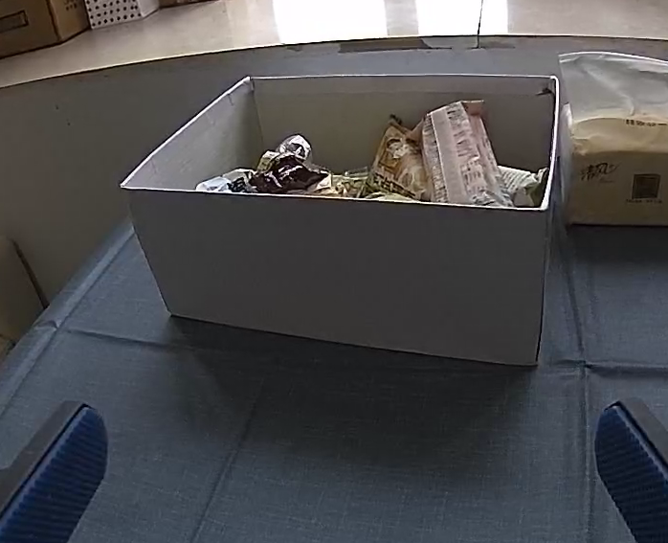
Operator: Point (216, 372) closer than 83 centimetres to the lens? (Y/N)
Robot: Y.
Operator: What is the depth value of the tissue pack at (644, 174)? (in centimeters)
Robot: 42.1 centimetres.
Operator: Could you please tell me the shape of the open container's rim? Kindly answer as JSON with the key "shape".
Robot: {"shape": "rectangular"}
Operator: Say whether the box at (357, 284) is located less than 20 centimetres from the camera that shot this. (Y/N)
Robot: N.
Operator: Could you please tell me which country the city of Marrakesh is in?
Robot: Marrakesh is in Morocco.
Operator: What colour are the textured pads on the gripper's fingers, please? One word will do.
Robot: Blue
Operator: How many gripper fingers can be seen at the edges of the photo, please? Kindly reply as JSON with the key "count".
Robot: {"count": 2}
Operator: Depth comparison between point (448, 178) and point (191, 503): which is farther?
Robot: Point (448, 178).
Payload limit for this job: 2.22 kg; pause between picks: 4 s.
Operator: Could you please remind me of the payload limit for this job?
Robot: The payload limit for this job is 2.22 kg.
